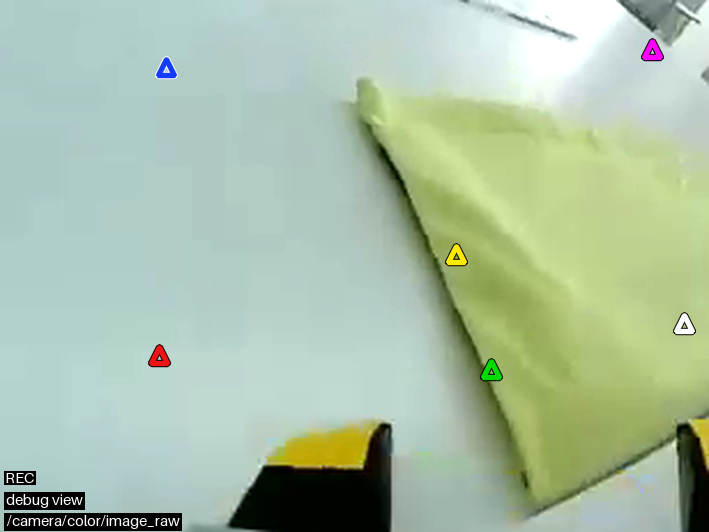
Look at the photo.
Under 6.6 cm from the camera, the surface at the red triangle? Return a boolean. false
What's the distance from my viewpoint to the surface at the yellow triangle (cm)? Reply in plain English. Maybe 19.8 cm.
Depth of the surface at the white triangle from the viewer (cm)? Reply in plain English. I'd say 21.2 cm.
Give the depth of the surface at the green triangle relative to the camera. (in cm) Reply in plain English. Its depth is about 16.5 cm.
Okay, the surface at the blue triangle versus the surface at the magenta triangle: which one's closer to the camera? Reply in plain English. The surface at the blue triangle is nearer the lens.
